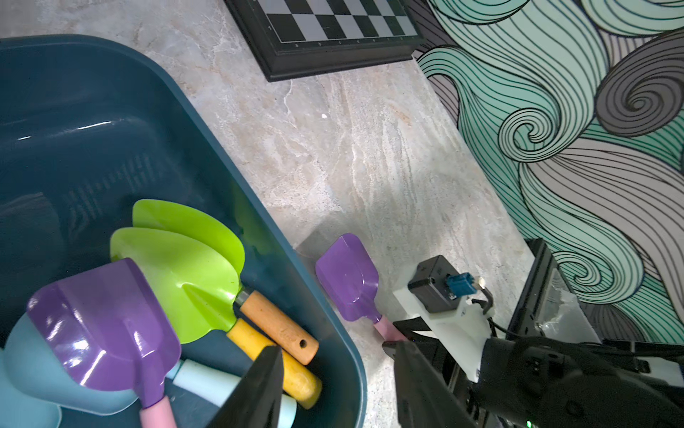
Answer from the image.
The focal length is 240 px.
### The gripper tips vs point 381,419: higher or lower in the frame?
higher

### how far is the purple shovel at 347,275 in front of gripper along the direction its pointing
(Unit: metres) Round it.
approximately 0.15 metres

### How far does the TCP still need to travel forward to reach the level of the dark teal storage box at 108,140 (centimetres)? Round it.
approximately 16 centimetres

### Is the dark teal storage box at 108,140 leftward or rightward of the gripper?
left

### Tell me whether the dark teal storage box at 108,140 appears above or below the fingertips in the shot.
above

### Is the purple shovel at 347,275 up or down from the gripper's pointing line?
down

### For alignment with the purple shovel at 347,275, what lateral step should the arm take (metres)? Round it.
0.01 metres right

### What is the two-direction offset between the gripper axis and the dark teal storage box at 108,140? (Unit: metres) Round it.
0.21 metres left and 0.05 metres up

